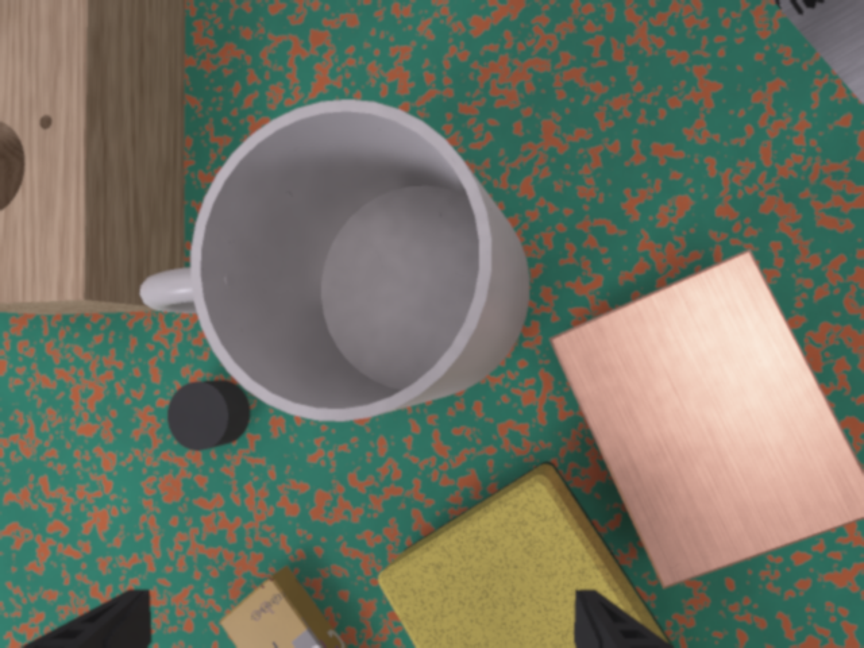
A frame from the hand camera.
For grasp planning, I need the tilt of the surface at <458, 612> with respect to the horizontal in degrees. 0 degrees
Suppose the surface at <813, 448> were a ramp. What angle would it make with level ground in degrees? 0 degrees
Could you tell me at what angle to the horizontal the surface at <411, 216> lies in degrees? 0 degrees
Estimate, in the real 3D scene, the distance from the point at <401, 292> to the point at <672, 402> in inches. 4.1 inches
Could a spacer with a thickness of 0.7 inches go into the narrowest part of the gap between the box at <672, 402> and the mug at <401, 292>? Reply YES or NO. NO
